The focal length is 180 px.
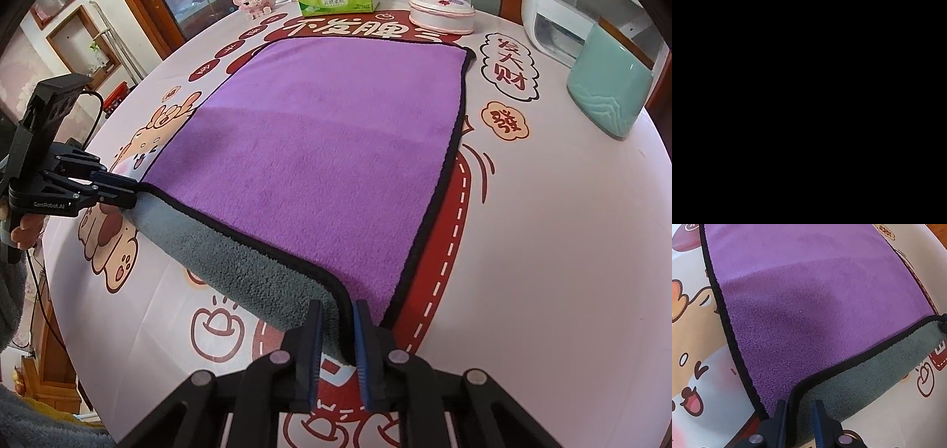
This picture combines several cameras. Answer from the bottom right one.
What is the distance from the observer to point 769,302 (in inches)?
6.11

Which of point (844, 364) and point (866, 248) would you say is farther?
point (866, 248)

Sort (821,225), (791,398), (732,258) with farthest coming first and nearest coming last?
(821,225), (732,258), (791,398)

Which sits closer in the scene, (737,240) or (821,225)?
(737,240)

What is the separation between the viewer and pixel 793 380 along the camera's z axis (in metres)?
0.136

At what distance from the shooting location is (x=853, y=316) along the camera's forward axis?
176 millimetres

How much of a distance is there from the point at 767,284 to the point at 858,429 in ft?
0.526

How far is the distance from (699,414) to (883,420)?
0.170 m

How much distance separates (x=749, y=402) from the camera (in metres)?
0.124

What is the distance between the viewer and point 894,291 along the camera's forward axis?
0.216 meters

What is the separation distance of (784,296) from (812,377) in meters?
0.080

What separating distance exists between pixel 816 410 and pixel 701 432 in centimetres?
9.5

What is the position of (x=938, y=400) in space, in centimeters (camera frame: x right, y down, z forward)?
(18.5, 8.1, 18.6)

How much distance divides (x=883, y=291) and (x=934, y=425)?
19.1 cm

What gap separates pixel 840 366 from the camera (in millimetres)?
137

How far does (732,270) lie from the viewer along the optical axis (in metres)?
0.157

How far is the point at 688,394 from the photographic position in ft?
0.365

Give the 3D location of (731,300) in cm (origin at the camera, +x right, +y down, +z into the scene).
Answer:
(-6.9, -3.4, 14.6)

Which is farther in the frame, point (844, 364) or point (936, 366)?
point (936, 366)

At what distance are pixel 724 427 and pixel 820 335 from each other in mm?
113

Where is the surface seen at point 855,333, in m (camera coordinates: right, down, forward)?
(0.045, -0.003, 0.169)

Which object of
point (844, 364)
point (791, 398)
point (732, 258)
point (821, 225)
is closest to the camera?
point (791, 398)

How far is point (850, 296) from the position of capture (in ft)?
0.608
